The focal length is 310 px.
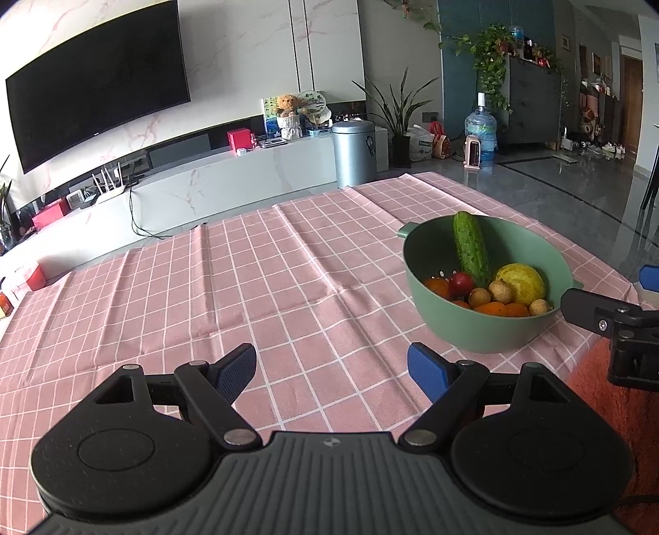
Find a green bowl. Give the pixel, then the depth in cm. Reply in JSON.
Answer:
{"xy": [486, 329], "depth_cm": 24.3}

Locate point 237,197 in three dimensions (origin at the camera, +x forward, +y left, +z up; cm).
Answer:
(172.5, 55.1, 45.8)

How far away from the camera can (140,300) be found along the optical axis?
16.69 inches

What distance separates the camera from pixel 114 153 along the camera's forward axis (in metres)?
1.450

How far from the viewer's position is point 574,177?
1943 millimetres

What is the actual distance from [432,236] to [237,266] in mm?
298

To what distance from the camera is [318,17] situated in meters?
1.494

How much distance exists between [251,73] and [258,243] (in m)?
1.629

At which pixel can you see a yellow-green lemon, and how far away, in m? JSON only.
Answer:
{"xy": [521, 284], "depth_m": 0.291}

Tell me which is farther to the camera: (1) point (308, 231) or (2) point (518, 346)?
(1) point (308, 231)

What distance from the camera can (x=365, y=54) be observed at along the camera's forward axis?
5.838ft

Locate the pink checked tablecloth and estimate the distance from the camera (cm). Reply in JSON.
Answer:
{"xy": [247, 288], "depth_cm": 42.3}

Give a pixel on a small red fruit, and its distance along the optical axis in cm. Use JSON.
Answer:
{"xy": [460, 284], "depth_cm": 30.4}

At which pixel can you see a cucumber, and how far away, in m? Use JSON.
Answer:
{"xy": [470, 249], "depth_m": 0.330}

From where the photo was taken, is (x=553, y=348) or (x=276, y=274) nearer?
(x=553, y=348)

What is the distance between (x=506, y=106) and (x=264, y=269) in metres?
2.765

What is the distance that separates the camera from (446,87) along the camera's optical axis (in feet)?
6.969

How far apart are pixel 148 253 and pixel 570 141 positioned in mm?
4240

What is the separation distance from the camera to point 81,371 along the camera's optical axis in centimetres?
30.2

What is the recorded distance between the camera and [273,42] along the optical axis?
149.9 cm

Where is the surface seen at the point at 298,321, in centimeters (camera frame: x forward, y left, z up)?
(36.1, 3.8, -5.5)

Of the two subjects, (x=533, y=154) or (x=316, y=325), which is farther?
(x=533, y=154)
